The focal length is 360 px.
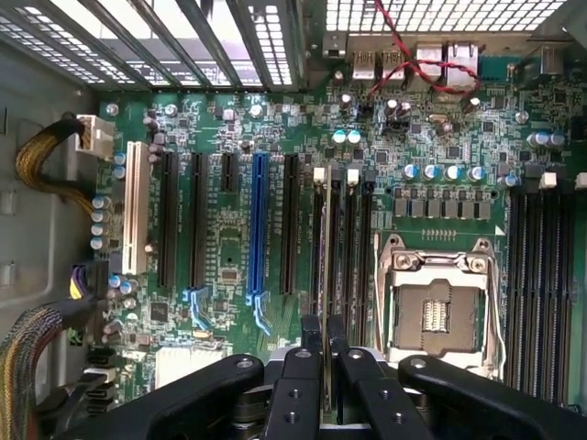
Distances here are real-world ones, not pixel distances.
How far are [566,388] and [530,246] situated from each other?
9.1 cm

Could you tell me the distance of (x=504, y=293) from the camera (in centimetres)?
22.7

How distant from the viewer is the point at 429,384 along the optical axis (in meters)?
0.096

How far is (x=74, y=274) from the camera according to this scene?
8.51 inches

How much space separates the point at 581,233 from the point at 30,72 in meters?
0.339

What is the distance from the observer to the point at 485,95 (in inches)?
9.02

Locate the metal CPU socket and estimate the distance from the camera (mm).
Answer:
(440, 313), 228 mm

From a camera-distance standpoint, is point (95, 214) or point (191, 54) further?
point (95, 214)

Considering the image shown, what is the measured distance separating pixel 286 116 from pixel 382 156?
0.068 meters

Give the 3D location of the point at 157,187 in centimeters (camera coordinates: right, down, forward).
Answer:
(-9.1, -2.5, 24.3)

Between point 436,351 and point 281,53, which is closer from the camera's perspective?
point 281,53

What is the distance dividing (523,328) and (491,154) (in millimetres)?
112

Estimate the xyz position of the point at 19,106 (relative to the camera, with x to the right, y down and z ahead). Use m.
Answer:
(-0.147, -0.063, 0.192)

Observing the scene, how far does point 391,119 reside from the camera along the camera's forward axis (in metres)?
0.232

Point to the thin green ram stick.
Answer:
[326, 283]

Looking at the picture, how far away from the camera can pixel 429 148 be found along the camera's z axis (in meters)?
0.231

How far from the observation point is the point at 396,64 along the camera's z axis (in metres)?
0.218

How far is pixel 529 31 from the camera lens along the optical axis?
19.2 cm

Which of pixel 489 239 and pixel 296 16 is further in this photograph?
pixel 489 239
